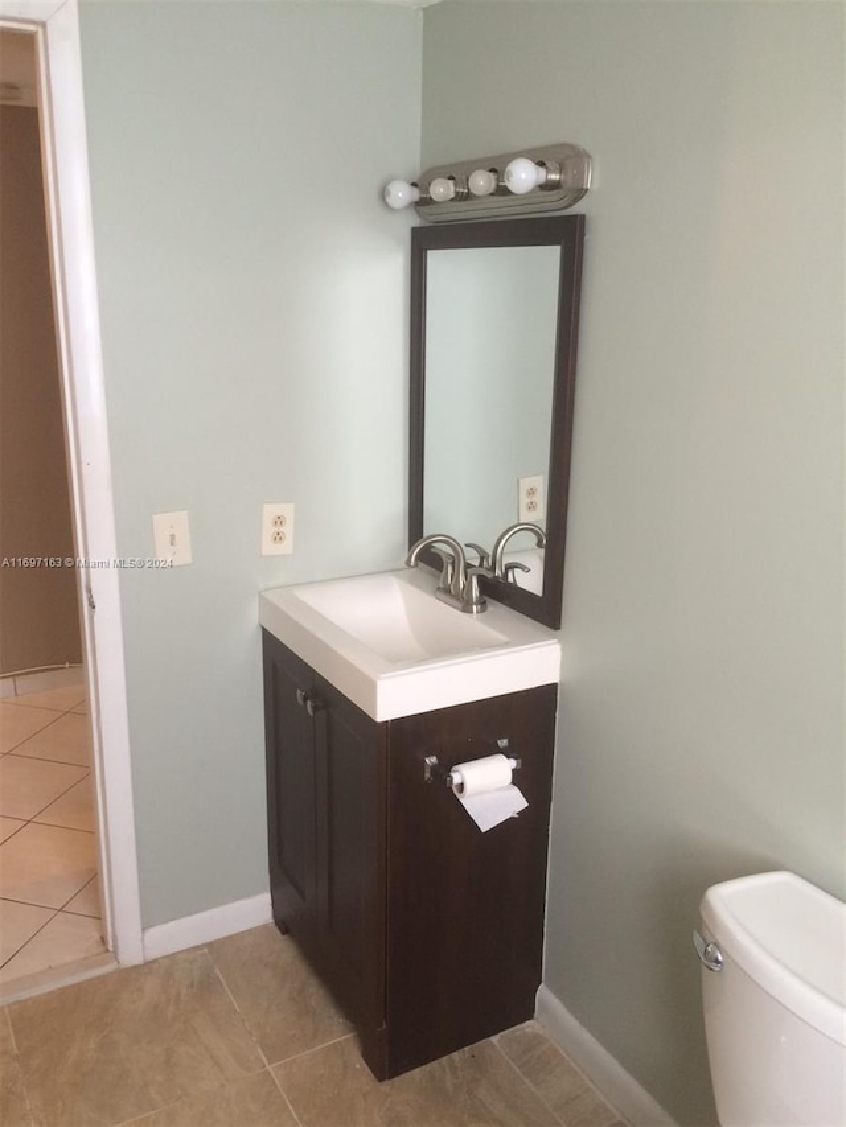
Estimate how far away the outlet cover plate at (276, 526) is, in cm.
225.4
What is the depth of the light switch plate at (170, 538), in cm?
213.3
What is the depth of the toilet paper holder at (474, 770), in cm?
182.7
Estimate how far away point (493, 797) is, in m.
1.812
